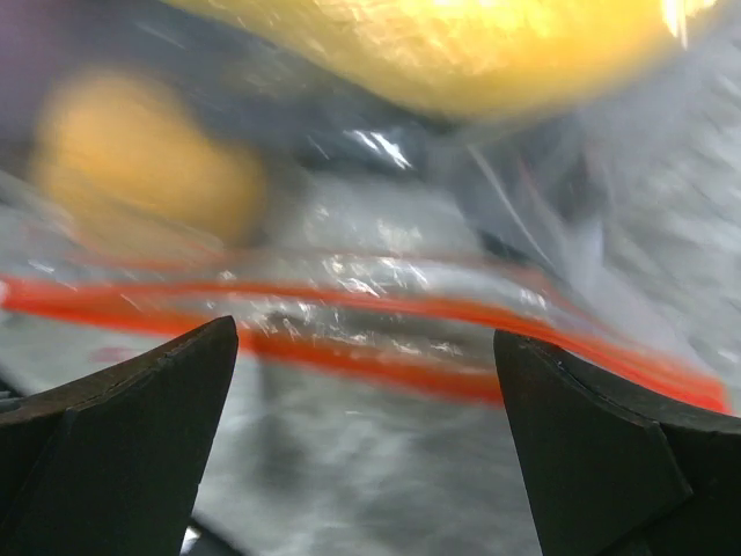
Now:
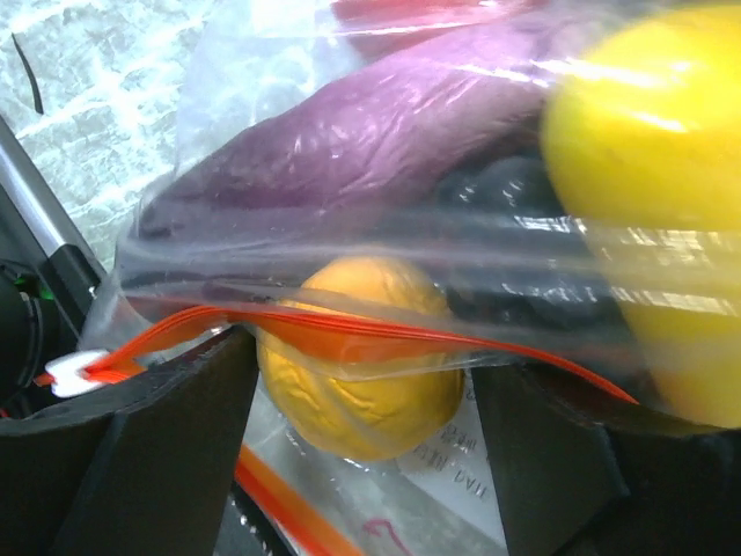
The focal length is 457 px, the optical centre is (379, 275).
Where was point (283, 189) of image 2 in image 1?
out of view
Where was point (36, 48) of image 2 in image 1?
out of view
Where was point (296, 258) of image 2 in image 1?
out of view
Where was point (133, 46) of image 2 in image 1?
out of view
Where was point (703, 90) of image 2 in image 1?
out of view
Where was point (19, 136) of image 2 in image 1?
out of view
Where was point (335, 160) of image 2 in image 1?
out of view
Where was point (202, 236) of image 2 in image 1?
out of view
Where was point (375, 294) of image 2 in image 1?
out of view
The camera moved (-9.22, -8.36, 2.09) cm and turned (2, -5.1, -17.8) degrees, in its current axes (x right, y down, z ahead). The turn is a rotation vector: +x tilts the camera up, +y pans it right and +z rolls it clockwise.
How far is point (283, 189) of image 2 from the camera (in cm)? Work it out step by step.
Match in image 1: out of view, so can't triangulate
Estimated depth ≈ 13.5 cm
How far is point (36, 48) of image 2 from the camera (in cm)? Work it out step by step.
Match in image 1: out of view, so can't triangulate
Estimated depth ≈ 22.0 cm
